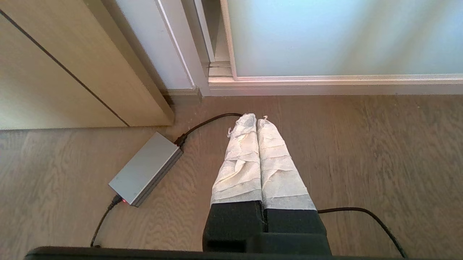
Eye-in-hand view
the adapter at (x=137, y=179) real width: 0.11 metres
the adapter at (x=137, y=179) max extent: 0.20 metres
